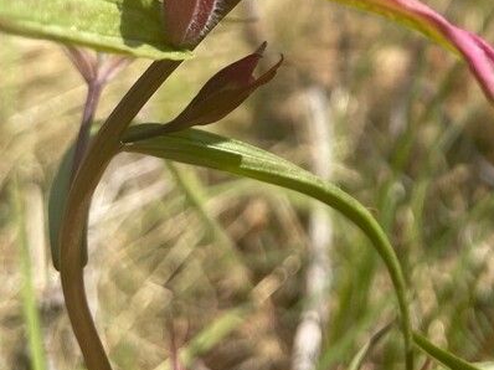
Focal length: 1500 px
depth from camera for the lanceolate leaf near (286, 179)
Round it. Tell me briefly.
Relative to the camera, the lanceolate leaf near (286, 179) sits at a depth of 0.14 m.
